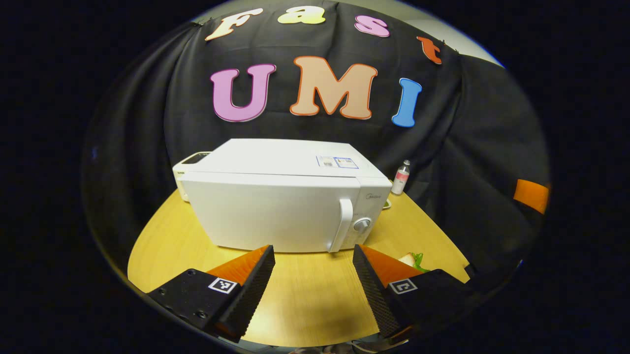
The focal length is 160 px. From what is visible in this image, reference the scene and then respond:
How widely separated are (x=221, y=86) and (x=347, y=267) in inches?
34.19

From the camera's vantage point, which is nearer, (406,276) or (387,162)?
(406,276)

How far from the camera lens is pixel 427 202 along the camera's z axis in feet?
2.606

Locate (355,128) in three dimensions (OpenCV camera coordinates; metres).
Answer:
(0.170, -0.254, 0.623)

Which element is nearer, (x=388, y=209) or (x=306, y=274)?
(x=306, y=274)

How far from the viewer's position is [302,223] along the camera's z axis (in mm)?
284

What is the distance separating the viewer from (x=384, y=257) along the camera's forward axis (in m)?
0.114

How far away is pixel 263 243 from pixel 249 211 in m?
0.111

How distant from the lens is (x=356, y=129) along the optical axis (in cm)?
62.6

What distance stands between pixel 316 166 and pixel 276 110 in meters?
0.428

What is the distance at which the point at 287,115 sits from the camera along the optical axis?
0.578 m

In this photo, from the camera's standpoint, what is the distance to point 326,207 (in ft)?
0.881

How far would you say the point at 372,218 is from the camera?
11.97 inches

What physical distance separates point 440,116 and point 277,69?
81.5 cm

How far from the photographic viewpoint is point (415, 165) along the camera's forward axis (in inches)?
28.25

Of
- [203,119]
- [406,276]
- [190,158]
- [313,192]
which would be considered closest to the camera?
[406,276]

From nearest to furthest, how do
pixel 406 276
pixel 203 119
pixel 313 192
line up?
pixel 406 276 → pixel 313 192 → pixel 203 119

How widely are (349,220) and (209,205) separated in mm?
257

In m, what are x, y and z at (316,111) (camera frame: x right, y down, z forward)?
(0.001, -0.310, 0.573)

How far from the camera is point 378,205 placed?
28.5 centimetres

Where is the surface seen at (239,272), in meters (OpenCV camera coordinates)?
(-0.057, 0.078, 0.089)

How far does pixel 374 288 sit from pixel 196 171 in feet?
1.022

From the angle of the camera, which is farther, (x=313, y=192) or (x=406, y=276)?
(x=313, y=192)
